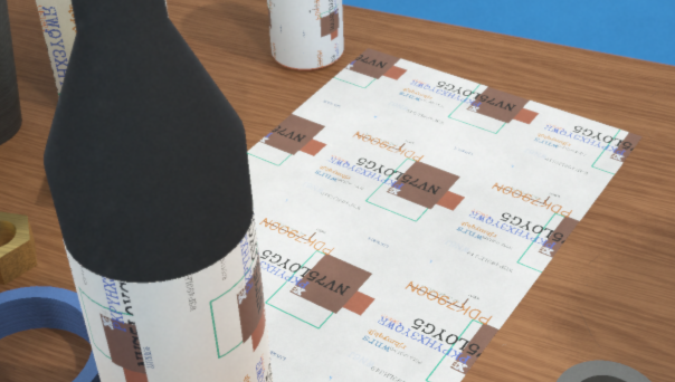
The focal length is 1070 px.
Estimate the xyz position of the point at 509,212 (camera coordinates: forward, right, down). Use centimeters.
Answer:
(64.3, 10.3, 1.3)

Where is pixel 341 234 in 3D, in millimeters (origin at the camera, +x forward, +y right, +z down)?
(633, 2, 25)

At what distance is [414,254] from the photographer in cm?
61.8

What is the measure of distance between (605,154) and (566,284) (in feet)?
0.401

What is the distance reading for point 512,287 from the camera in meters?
0.595

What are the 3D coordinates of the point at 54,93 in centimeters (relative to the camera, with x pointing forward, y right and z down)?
(75.9, -20.3, -7.0)

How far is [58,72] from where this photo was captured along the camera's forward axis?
720 mm

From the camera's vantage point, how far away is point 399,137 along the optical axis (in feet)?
2.309

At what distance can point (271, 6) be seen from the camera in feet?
2.444

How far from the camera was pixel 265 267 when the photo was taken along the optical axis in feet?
2.013

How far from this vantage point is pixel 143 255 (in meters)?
0.385

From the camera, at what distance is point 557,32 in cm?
204.4

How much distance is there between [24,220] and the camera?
2.039ft

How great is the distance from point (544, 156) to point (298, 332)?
21.1cm
